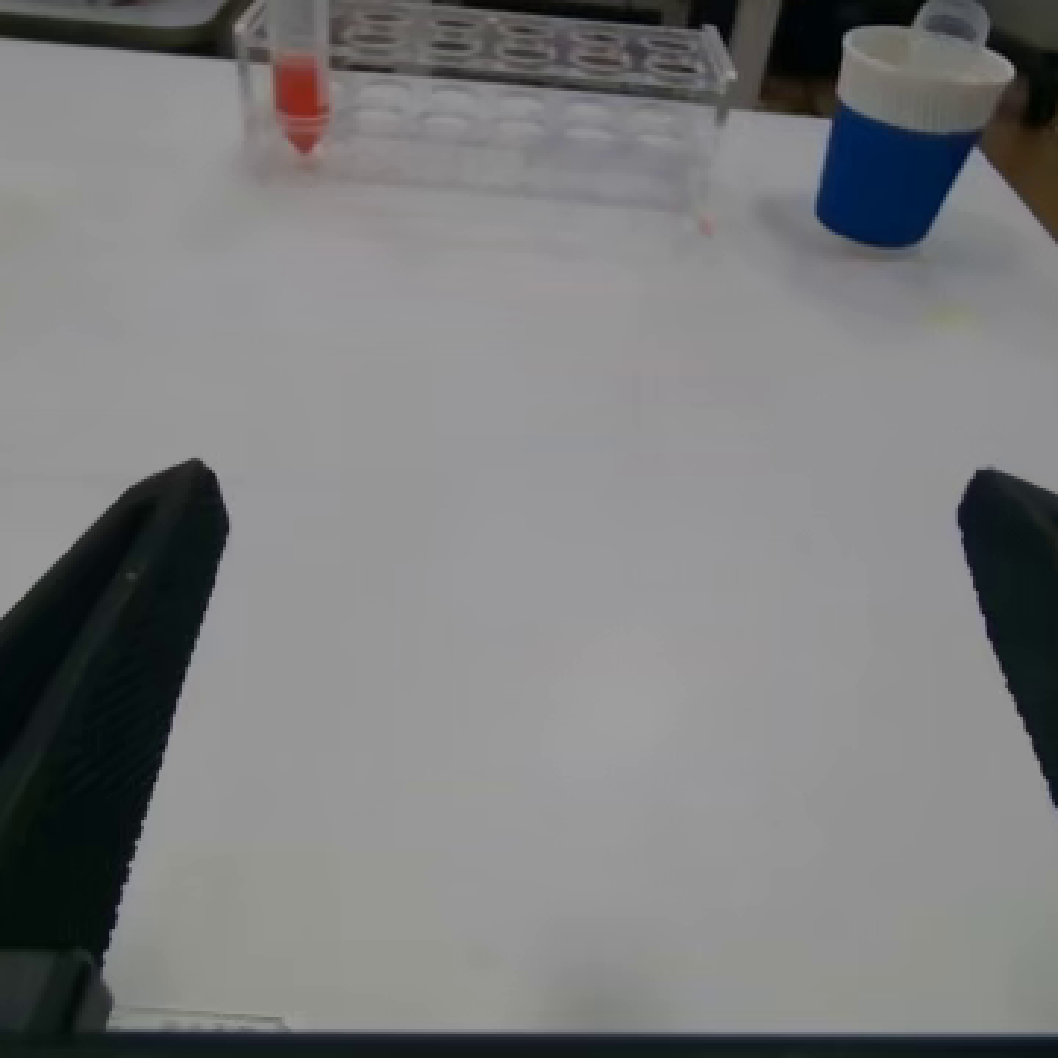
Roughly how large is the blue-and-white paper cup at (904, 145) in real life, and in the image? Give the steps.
Actual span ≈ 8.5 cm
Edge pixels: (878, 244), (926, 68)
Span in the image = √((926 − 878)² + (244 − 68)²) = 182 px
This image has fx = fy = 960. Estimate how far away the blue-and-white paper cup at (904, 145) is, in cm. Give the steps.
Depth = focal length × actual span / span in the image = 960 × 8.5 / 182 = 44.8 cm
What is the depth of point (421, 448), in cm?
35.4
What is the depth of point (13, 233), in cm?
44.1
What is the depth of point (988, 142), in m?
2.639
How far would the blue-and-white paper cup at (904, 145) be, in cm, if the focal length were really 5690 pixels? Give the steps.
Depth = focal length × actual span / span in the image = 5690 × 8.5 / 182 = 265.7 cm
